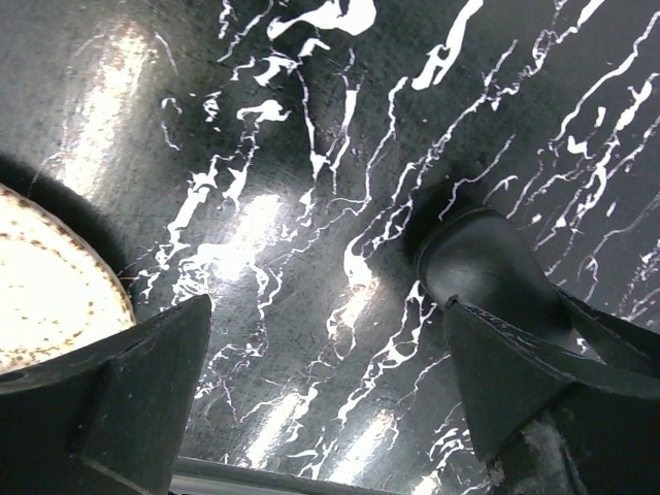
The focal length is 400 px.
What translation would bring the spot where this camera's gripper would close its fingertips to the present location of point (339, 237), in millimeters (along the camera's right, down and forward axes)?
(7, -27, 78)

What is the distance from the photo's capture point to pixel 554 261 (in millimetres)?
278

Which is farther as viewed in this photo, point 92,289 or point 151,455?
point 92,289

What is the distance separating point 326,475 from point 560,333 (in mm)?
209

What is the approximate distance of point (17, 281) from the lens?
0.616ft

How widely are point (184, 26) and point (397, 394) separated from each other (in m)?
0.265

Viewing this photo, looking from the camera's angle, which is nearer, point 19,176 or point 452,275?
point 19,176

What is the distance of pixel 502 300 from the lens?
0.235 m

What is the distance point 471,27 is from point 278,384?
0.765ft

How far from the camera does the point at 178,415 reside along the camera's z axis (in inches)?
4.68

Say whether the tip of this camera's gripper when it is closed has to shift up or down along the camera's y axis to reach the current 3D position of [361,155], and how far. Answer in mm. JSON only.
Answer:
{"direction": "up", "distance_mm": 69}

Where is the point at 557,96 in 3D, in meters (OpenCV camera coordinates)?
(0.126, -0.086, 0.222)

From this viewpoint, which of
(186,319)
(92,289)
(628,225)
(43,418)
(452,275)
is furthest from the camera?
(628,225)

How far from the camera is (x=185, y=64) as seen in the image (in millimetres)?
170

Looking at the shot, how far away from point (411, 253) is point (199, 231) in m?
0.123

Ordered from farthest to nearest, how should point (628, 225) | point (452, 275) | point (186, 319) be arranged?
point (628, 225) → point (452, 275) → point (186, 319)

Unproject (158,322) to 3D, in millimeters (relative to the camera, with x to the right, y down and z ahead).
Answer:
(-48, 20, 111)

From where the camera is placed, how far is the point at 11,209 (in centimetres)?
16.4

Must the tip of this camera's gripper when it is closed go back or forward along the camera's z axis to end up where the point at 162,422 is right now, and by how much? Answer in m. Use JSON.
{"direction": "back", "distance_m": 0.042}

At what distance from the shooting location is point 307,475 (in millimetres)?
317

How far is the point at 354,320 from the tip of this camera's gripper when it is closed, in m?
0.111

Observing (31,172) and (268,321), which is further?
(268,321)

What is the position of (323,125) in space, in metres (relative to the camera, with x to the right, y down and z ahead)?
(-0.004, -0.062, 0.197)

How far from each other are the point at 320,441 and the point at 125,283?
186 mm

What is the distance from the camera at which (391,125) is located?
20.5cm

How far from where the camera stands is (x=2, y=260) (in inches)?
7.16

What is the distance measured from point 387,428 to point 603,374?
0.858 ft
